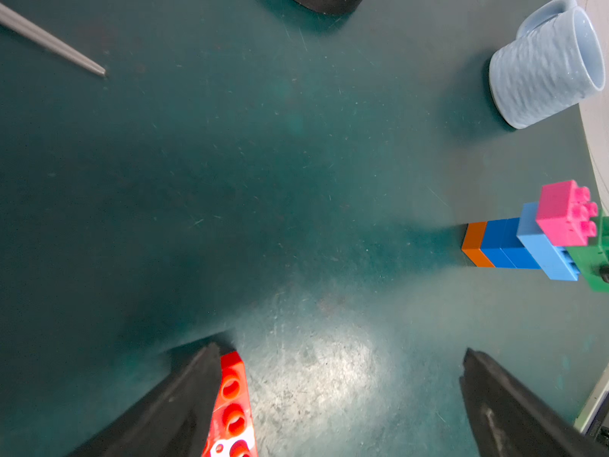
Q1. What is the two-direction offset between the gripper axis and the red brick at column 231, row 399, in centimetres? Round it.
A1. left 5 centimetres, then down 4 centimetres

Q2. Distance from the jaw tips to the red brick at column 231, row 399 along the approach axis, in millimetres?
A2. 10 millimetres

